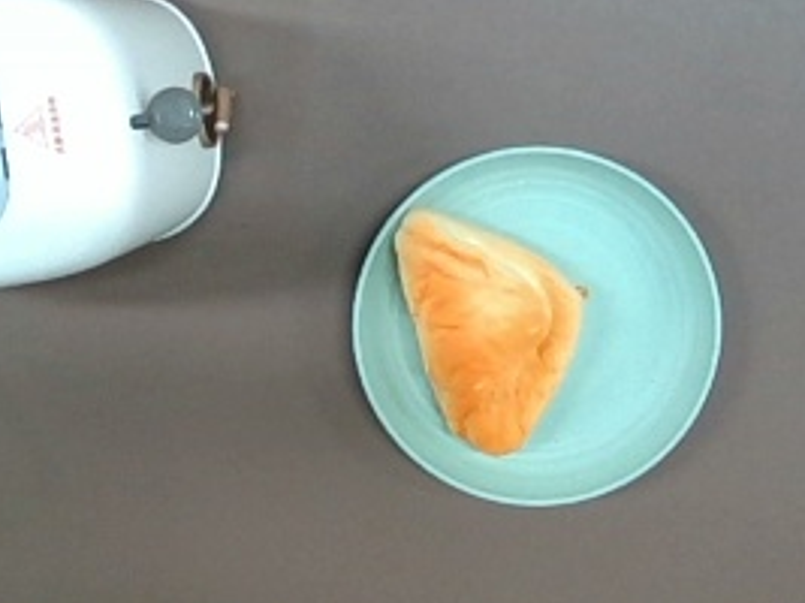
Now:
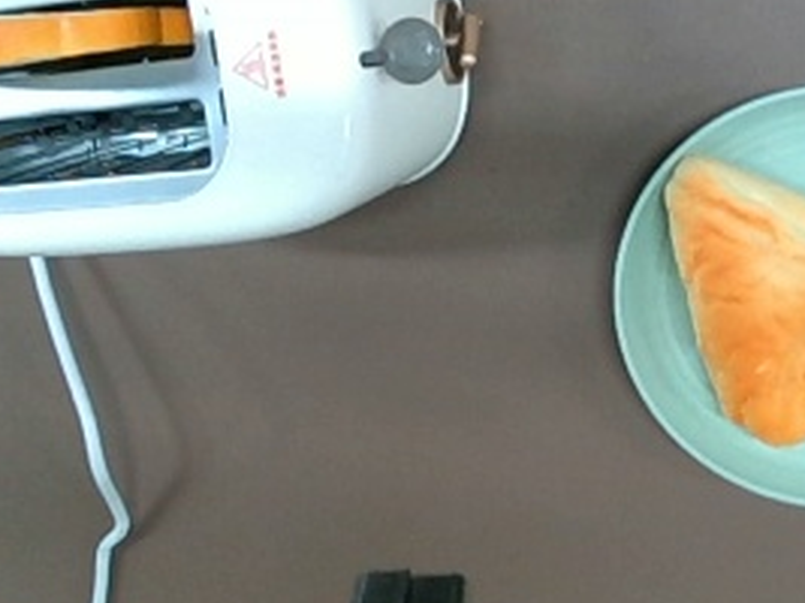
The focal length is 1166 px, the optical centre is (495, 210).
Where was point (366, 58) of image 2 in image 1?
[135, 121]
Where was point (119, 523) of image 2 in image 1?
out of view
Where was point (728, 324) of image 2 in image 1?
[449, 348]
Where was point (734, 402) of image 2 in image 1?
[457, 418]
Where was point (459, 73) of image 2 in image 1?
[214, 138]
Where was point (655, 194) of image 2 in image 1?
[386, 241]
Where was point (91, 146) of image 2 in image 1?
out of view
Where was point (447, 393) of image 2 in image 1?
[204, 429]
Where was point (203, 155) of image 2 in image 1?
out of view
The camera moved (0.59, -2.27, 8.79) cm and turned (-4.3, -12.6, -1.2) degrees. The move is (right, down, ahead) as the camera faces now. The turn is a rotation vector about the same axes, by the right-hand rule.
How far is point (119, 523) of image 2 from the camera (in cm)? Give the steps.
Match in image 1: out of view, so can't triangulate
Depth by eye ≈ 66.4 cm
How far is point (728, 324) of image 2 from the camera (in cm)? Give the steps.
Match in image 1: (449, 348)
Lens distortion: small
Corrected for the turn = (449, 348) rotated by (4.3, 12.6, 1.2) degrees = (705, 263)
Shift in y = 263 - 324 = -61 px
Pixels from centre = 263 - 210 = 53 px
Depth = (focal length · move down - pixels from centre · move ahead) / shift = (1166 · (-2.27) - 53 · 8.79) / (-61) = (-2646.82 - 465.87) / (-61) = -3112.69 / (-61) = 51.0 cm
